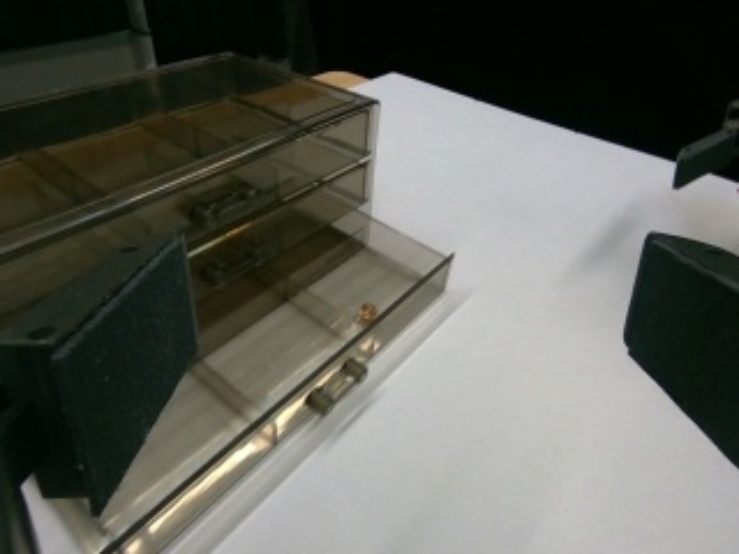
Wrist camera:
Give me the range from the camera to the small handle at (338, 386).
Roughly 9.5 in
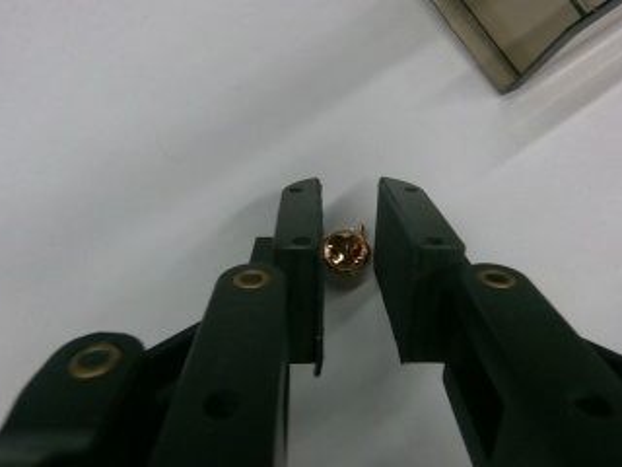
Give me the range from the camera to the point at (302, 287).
Roughly 3.2 in
